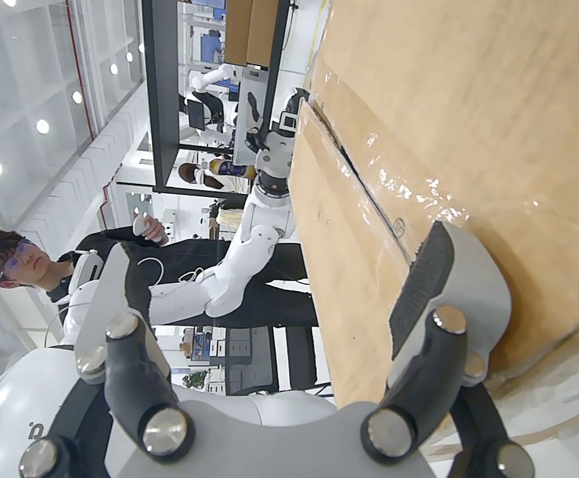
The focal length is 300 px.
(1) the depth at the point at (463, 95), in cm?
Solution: 9.9 centimeters
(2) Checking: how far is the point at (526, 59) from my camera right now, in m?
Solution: 0.074 meters
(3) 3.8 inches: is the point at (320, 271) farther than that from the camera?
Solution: Yes
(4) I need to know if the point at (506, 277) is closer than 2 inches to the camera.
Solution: No
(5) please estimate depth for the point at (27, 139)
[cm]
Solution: 323.1 centimeters
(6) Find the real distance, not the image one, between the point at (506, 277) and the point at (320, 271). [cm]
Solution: 16.1 centimeters
